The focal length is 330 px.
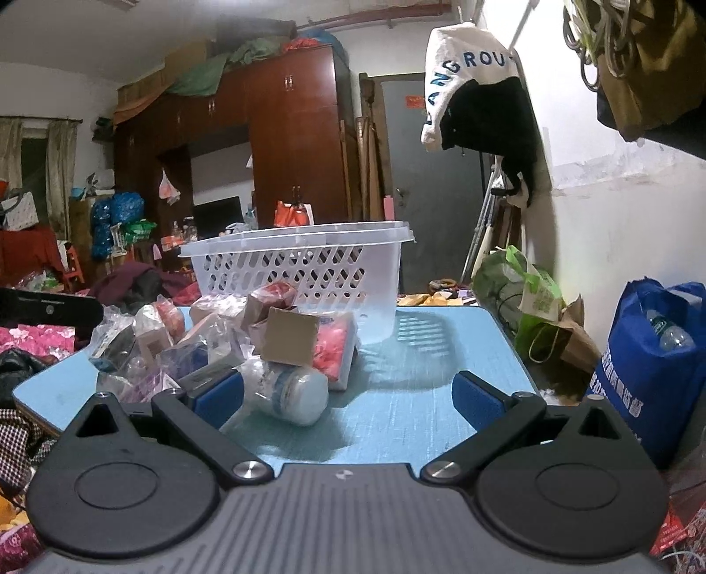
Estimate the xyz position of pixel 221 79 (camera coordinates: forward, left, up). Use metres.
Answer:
(2.374, 1.172, 1.970)

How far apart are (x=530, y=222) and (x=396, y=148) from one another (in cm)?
158.2

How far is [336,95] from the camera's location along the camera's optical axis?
2238mm

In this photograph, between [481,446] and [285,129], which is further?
[285,129]

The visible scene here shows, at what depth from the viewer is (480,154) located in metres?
2.436

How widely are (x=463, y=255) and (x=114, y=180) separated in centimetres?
380.9

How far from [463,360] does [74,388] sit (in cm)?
44.7

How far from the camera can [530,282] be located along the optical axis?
71.2 cm

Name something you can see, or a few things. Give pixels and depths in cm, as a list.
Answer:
- white jar (289, 391): 21.5 cm
- cardboard box (289, 336): 23.4 cm

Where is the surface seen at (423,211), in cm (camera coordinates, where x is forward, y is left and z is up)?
(264.6, -61.6, 69.3)

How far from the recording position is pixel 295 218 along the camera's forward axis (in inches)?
98.44

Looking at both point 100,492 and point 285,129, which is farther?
point 285,129

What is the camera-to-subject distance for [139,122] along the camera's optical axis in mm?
2659

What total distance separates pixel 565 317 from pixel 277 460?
0.955 metres

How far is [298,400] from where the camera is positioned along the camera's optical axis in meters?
0.213

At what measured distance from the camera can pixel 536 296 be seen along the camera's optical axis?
0.789 m

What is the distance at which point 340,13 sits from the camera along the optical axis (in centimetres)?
236.7

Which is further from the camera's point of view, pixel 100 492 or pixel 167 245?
pixel 167 245
